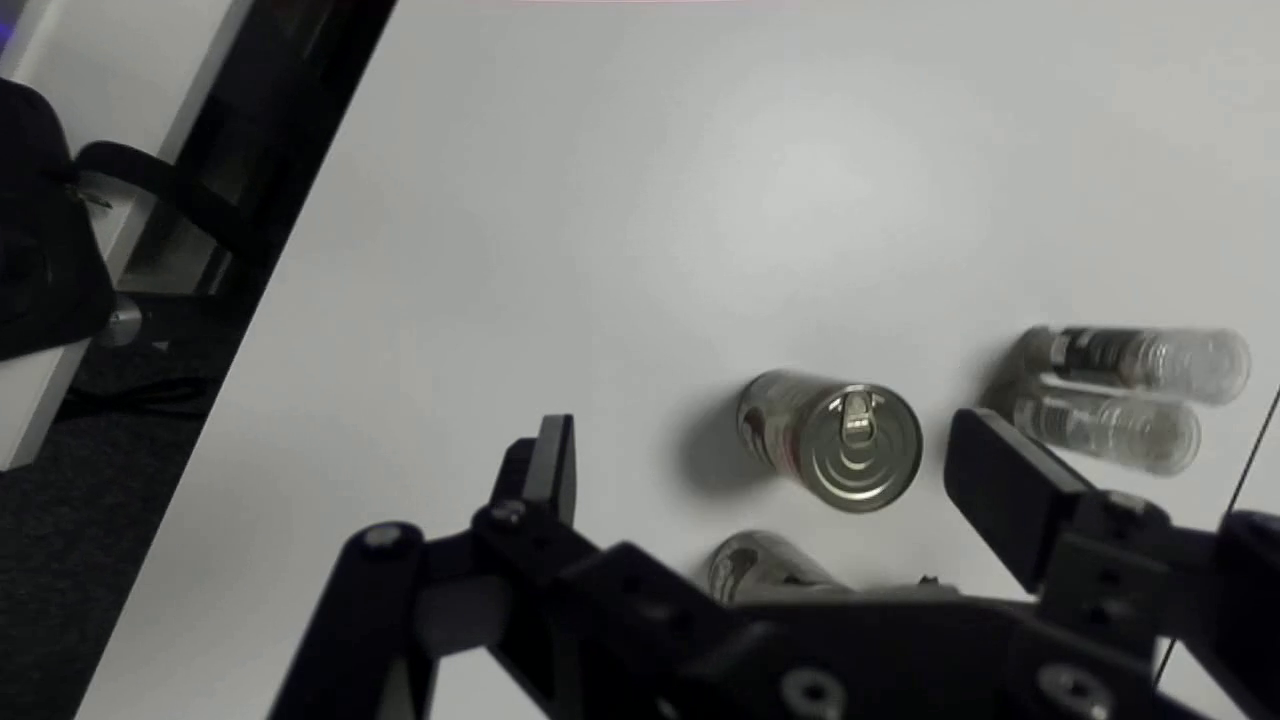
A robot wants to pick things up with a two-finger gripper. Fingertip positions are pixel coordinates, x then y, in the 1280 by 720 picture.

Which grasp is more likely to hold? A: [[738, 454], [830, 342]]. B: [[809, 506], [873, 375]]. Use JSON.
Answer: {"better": "B", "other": "slips"}

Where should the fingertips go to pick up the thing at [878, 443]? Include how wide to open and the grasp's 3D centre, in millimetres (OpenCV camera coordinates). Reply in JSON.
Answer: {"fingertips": [[806, 506], [861, 368]], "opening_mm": 90, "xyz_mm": [124, 48, 414]}

